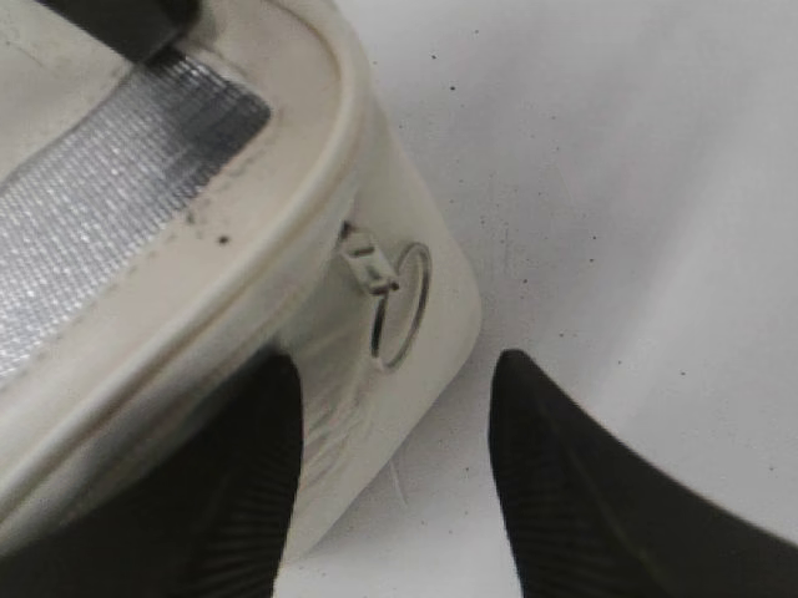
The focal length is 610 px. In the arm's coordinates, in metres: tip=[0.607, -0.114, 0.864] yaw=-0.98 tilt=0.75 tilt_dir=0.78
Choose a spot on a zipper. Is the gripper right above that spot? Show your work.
Zipper: at (373, 268)
Going straight down, the gripper lands at: (437, 430)
Error right in the picture: about -0.001 m
Error up in the picture: about 0.024 m
Picture right, in the arm's axes = (cos(yaw), sin(yaw)) = (cos(-0.98), sin(-0.98)) = (0.557, -0.830)
Picture up, in the arm's axes = (-sin(yaw), cos(yaw)) = (0.830, 0.557)
Move = error right * picture right + error up * picture up = -0.001 * (0.557, -0.830) + 0.024 * (0.830, 0.557) = (0.019, 0.014) m
New position = tip + move = (0.607, -0.114) + (0.019, 0.014) = (0.626, -0.100) m
Length of the move = sqrt(0.019^2 + 0.014^2) = 0.024 m
Lined up (within 0.02 m)? 0.024 >= 0.02, so no
